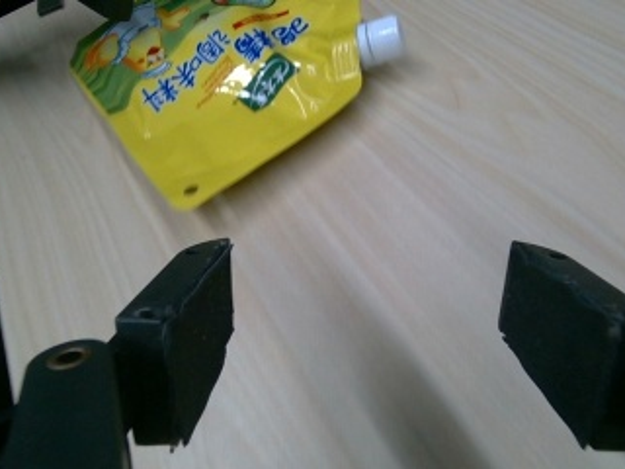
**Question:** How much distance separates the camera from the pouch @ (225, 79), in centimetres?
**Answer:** Roughly 23.2 centimetres.

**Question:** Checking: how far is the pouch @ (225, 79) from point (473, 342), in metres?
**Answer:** Roughly 0.181 metres.

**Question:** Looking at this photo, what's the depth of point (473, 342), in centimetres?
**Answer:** Roughly 14.9 centimetres.

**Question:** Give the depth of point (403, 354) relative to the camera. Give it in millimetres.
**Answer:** Roughly 152 millimetres.

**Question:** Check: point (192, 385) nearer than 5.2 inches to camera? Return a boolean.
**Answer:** True

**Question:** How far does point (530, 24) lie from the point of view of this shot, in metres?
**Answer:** Roughly 0.226 metres.

